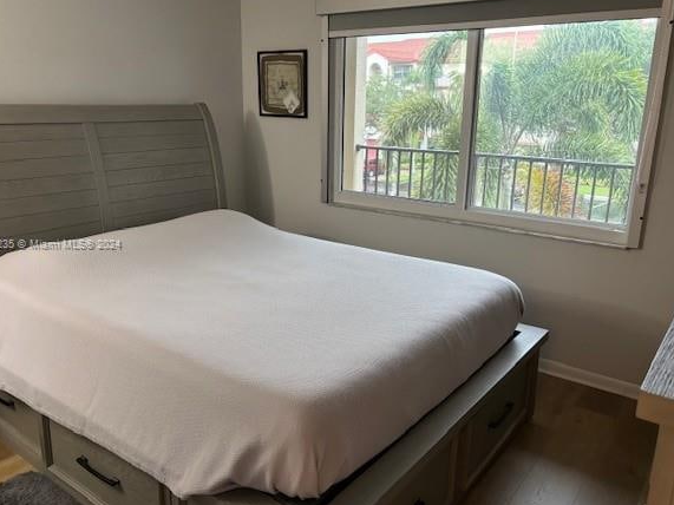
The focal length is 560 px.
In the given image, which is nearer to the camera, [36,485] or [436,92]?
[36,485]

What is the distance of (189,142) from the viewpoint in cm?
332

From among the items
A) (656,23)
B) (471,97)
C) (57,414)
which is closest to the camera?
(57,414)

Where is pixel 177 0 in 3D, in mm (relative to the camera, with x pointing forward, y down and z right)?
(3308, -1510, -955)

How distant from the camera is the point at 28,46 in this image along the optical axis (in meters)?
2.68

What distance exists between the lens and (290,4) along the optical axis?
11.5 ft

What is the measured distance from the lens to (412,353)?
175 centimetres

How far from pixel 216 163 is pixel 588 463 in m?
2.56

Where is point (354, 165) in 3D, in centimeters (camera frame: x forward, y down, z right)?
(368, -58, 12)

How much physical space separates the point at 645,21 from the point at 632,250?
41.4 inches

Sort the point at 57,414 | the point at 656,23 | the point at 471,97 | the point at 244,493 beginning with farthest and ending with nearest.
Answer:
the point at 471,97 → the point at 656,23 → the point at 57,414 → the point at 244,493

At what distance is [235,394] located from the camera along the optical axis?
1.50 m

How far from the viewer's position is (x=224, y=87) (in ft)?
12.2

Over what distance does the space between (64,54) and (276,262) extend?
1.55 meters

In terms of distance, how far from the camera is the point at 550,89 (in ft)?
9.42

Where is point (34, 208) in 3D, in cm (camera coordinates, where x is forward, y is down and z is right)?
(263, -21, -143)

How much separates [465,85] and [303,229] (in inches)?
57.0

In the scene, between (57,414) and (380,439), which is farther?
(57,414)

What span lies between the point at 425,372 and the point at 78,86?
2.36 meters

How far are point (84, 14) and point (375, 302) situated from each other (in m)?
2.19

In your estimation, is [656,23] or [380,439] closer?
[380,439]

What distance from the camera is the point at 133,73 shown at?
3167mm

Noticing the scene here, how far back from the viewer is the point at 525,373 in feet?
8.04
